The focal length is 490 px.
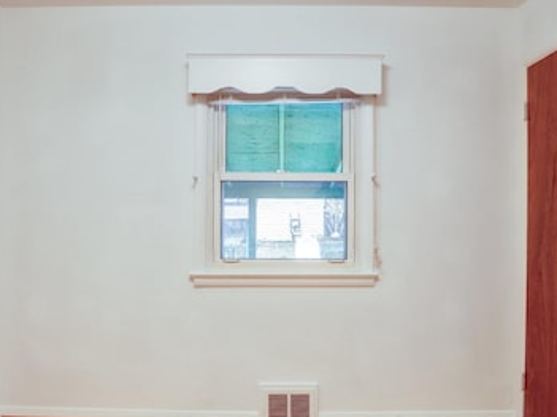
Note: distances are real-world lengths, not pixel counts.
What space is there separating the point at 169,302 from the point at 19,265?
0.96 metres

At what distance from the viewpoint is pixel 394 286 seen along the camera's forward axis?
306cm

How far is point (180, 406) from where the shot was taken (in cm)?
290

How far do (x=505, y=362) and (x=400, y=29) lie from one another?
212 cm

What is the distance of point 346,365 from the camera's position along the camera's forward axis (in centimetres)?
302

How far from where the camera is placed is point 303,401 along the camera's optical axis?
2962 millimetres

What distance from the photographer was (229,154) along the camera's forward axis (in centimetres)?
304

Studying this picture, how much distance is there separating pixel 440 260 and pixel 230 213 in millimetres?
1306

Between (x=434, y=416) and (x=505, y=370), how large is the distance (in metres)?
0.52

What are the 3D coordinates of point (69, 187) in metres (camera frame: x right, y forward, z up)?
(-1.31, 2.88, 0.13)

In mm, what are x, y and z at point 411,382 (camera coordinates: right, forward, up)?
(788, 3058, -1063)

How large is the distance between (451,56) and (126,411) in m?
2.94

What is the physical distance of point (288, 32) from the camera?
303cm

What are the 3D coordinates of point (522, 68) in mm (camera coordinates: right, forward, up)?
(1424, 3122, 826)

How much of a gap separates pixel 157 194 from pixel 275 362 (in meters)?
1.26

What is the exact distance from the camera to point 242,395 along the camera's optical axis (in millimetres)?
2949

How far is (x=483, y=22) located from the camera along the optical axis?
3163 mm

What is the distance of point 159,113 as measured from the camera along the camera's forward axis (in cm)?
294
